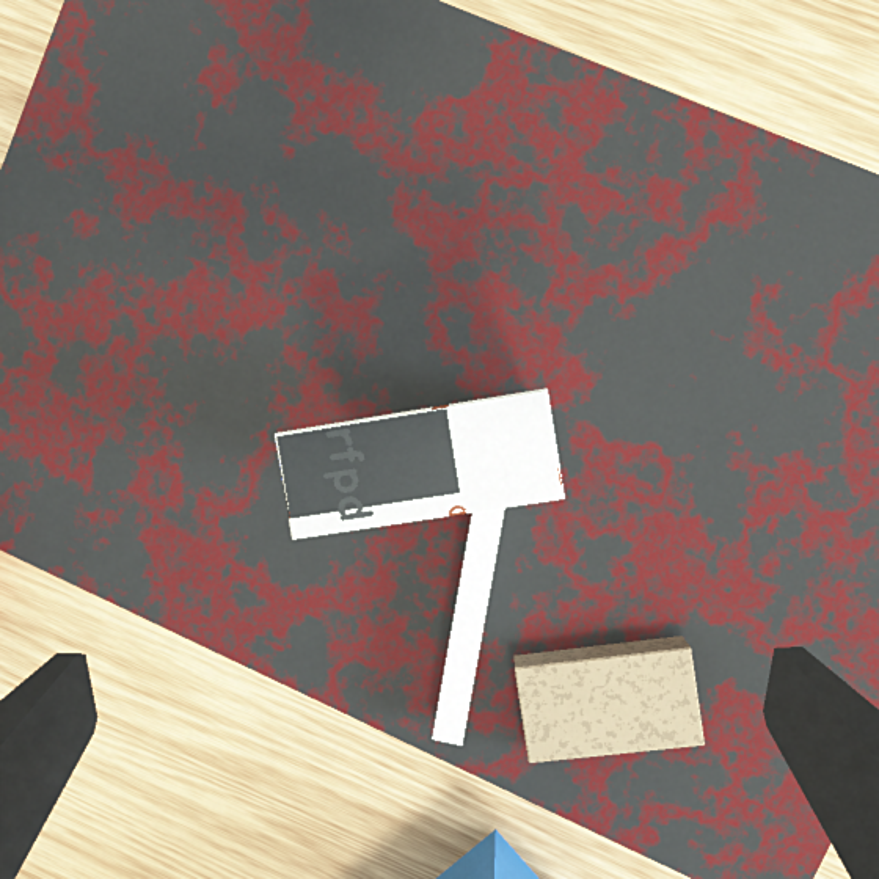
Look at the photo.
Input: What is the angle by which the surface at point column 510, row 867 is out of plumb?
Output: 0°.
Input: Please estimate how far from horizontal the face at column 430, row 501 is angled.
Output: 0°.
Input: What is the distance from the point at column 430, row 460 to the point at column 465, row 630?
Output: 16.9 cm.
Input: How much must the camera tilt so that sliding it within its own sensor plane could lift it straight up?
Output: 84°.
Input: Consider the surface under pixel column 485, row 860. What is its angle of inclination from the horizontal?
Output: 90°.
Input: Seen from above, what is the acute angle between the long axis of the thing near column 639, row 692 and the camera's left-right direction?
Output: 9°.
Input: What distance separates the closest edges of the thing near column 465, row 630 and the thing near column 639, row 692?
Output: 1.9 cm.
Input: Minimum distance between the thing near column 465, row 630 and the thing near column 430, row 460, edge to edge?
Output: 0.7 cm.
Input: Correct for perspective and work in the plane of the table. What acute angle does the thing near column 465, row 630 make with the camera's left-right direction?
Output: 80°.
